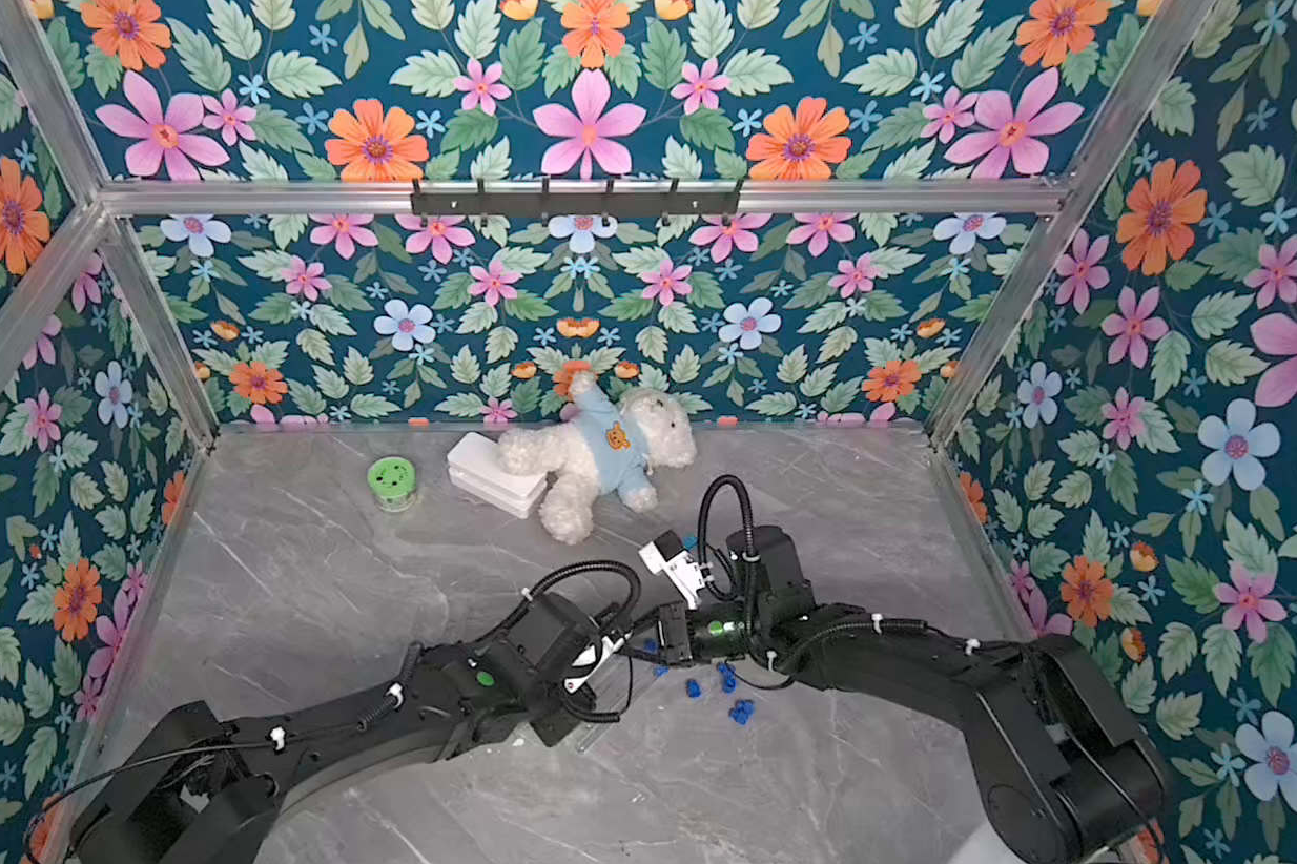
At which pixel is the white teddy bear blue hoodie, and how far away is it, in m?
(602, 446), 1.093 m
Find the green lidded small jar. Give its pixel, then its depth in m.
(392, 478), 1.098 m
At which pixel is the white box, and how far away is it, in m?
(477, 467), 1.117 m
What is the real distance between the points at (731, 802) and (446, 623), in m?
0.409
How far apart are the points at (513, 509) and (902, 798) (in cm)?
59.9
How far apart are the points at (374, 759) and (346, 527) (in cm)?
62.0
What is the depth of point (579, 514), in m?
1.038
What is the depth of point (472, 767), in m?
0.893
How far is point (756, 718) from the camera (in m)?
0.926
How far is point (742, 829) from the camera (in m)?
0.845
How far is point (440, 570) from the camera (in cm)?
106.1
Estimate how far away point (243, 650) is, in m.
0.990
